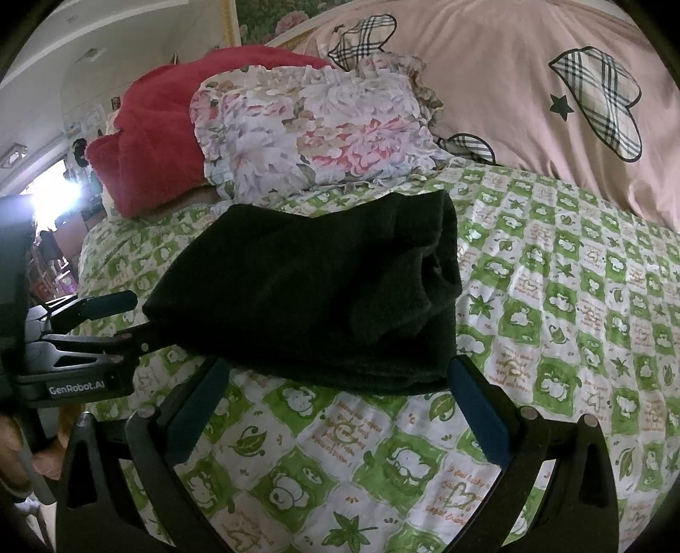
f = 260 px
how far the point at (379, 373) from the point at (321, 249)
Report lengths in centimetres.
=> 8.0 cm
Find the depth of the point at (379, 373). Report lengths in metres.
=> 0.139 m
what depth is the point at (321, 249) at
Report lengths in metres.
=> 0.157 m
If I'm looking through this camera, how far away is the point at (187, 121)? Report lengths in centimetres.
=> 34.4 cm
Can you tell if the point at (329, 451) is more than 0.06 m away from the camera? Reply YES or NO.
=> YES
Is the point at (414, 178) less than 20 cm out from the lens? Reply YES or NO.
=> NO
